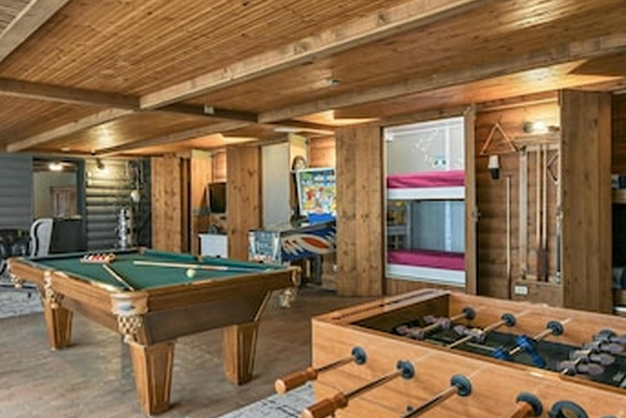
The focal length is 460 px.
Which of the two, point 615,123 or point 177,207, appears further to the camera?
point 177,207

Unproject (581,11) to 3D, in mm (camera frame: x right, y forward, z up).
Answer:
(1687, 3159, 1267)

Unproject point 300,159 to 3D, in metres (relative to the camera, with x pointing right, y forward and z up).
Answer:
(-0.29, 8.23, 0.89)

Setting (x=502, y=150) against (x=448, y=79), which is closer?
(x=448, y=79)

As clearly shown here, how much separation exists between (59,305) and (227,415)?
183 centimetres

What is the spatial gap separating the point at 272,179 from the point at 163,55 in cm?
516

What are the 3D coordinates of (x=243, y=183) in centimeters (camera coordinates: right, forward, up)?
(-136, 850, 49)

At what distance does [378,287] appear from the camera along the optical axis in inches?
259

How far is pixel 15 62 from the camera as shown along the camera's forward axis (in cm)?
343

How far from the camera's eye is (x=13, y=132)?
6808mm

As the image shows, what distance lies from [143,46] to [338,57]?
1.57 meters

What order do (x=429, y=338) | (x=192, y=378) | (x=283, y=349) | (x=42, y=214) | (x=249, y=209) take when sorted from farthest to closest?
(x=42, y=214), (x=249, y=209), (x=283, y=349), (x=192, y=378), (x=429, y=338)

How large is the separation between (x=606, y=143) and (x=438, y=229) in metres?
2.33

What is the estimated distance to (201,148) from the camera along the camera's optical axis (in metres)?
9.32

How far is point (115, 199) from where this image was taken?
407 inches

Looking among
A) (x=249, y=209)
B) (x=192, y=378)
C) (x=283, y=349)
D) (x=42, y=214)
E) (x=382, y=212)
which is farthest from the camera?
(x=42, y=214)

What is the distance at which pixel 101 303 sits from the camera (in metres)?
2.73

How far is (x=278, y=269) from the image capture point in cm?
353

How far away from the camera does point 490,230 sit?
5.95m

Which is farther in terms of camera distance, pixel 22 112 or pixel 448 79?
pixel 22 112

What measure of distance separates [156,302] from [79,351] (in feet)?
6.62

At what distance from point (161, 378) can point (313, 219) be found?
16.9 ft

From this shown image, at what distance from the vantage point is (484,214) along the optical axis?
5953mm
